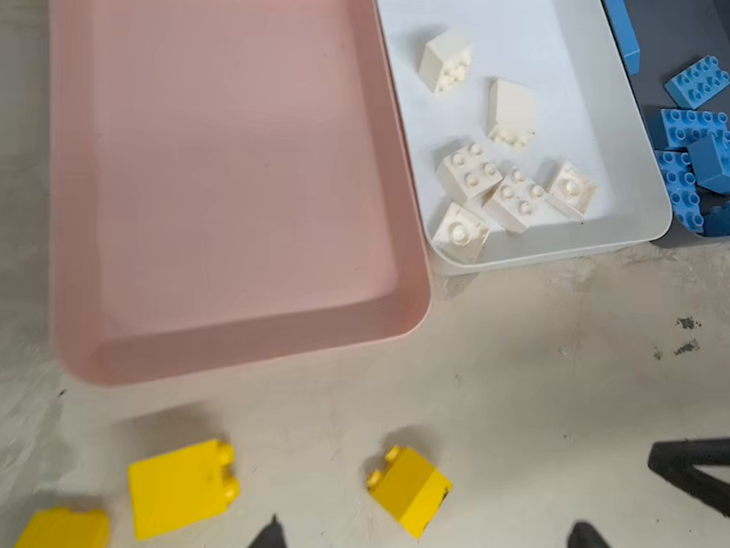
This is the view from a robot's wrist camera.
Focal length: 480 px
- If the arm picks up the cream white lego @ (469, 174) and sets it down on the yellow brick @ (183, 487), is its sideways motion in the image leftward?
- yes
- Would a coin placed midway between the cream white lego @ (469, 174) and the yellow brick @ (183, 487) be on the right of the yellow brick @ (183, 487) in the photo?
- yes
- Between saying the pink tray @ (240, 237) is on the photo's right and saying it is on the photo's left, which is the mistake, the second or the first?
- the first
